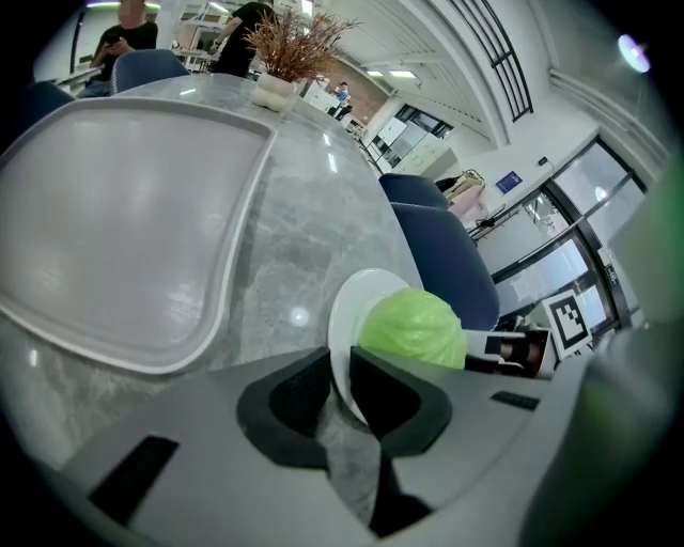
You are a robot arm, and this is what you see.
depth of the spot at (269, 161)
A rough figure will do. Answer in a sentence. The estimated depth of the spot at (269, 161) from the camera is 18 cm.
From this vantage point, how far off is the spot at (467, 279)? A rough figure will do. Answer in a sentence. From the lens, the spot at (467, 279) is about 25 cm away.
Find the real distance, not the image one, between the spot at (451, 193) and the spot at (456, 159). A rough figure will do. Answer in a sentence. Between the spot at (451, 193) and the spot at (456, 159), the distance is 131 cm.
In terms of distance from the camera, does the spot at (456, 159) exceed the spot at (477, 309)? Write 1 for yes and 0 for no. 1
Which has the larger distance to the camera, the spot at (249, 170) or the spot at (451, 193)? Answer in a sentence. Of the spot at (249, 170) and the spot at (451, 193), the more remote from the camera is the spot at (451, 193).
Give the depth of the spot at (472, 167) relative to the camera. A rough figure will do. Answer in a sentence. The distance between the lens and the spot at (472, 167) is 242 cm.
